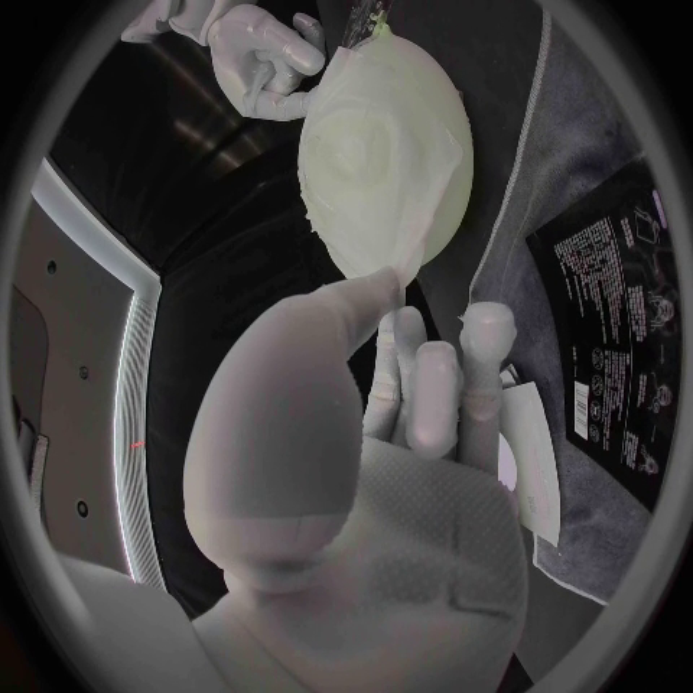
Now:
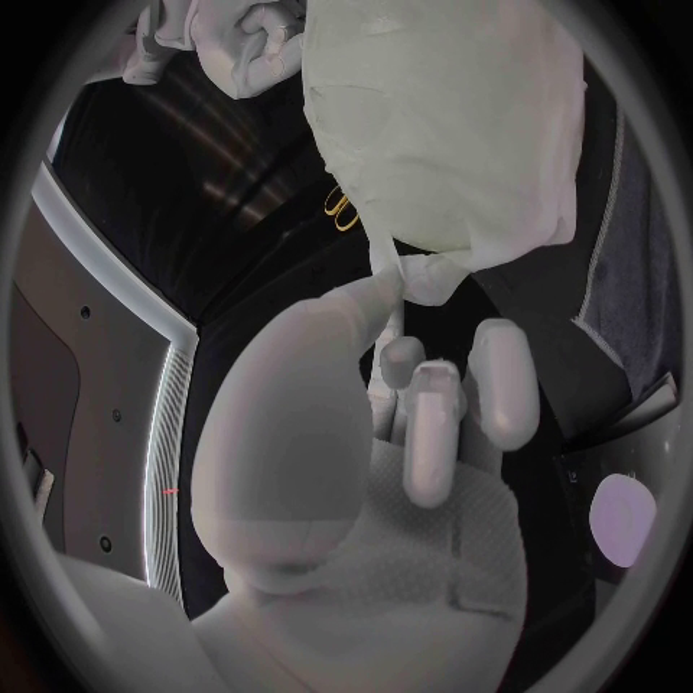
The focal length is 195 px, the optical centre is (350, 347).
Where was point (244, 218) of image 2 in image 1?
[219, 164]
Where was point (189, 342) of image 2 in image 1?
[152, 291]
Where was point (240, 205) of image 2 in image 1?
[216, 151]
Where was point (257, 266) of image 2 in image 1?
[226, 215]
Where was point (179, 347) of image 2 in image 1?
[142, 296]
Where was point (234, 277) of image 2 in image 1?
[202, 225]
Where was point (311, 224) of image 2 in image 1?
[285, 179]
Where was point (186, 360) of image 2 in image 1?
[149, 310]
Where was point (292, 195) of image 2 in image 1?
[268, 150]
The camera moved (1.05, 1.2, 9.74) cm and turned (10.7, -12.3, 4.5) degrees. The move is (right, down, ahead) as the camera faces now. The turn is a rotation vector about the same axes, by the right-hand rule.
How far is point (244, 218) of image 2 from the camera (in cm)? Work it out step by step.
In image 1: (219, 164)
Lens distortion: too large to triangulate
Depth by eye ≈ 92.6 cm
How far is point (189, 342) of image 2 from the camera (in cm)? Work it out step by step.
In image 1: (152, 291)
Lens distortion: too large to triangulate
Depth by eye ≈ 112.9 cm
